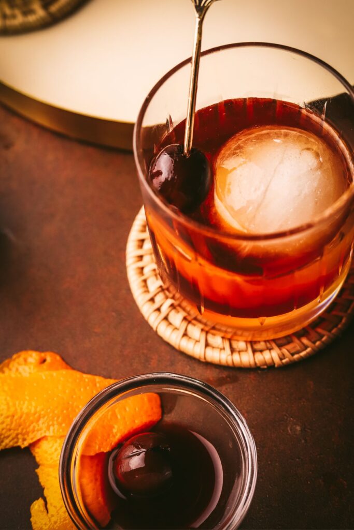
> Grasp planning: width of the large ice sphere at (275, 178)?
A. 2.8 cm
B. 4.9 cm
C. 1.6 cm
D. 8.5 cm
B.
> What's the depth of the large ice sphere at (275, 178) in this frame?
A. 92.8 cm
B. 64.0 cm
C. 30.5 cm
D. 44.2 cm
C.
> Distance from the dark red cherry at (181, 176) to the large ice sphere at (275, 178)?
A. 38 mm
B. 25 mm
A.
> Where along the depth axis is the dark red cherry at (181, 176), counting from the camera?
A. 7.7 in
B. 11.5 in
B.
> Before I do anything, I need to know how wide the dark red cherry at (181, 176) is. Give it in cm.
2.1 cm
